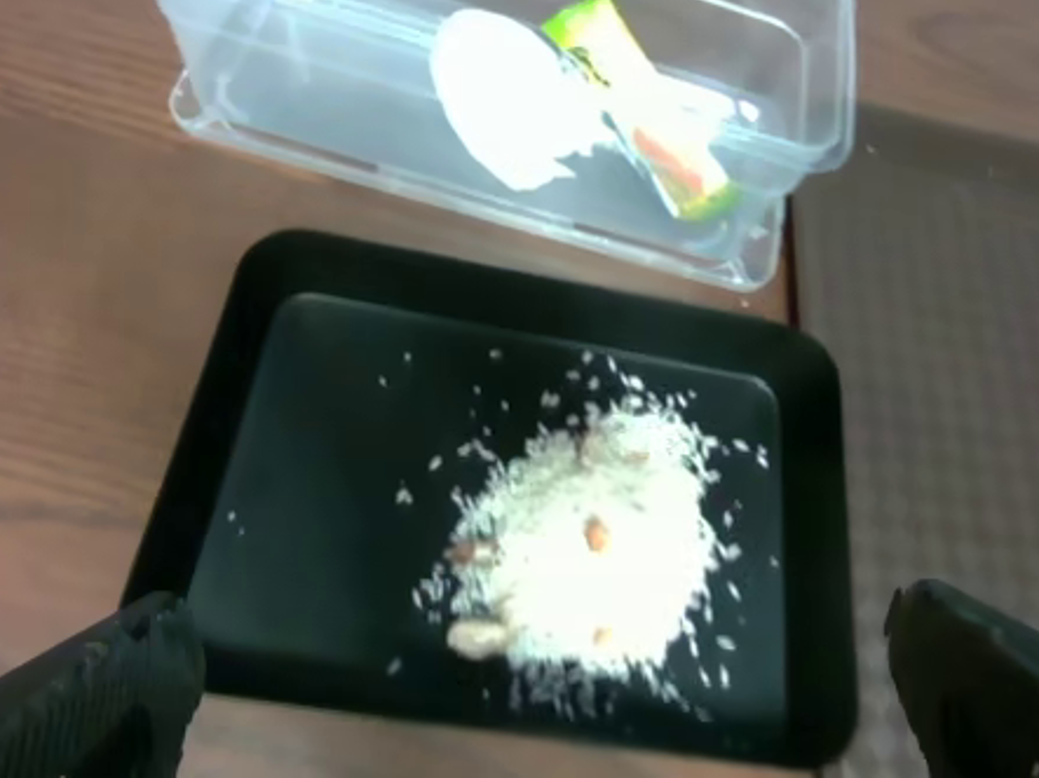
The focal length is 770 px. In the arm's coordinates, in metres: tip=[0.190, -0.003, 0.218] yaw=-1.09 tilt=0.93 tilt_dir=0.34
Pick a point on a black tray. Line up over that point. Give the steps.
Black tray: pixel (352, 383)
Where the gripper would land: (418, 699)
Error right in the picture ≈ -0.039 m
Error up in the picture ≈ 0.131 m
Picture right, in the arm's axes = (cos(yaw), sin(yaw)) = (cos(-1.09), sin(-1.09)) = (0.462, -0.887)
Picture up, in the arm's axes = (-sin(yaw), cos(yaw)) = (0.887, 0.462)
Move = error right * picture right + error up * picture up = -0.039 * (0.462, -0.887) + 0.131 * (0.887, 0.462) = (0.098, 0.095) m
Target = tip + move = (0.190, -0.003) + (0.098, 0.095) = (0.288, 0.092) m
Length of the move = sqrt(0.098^2 + 0.095^2) = 0.136 m
Lined up to begin with (within 0.02 m)? 0.136 >= 0.02, so no
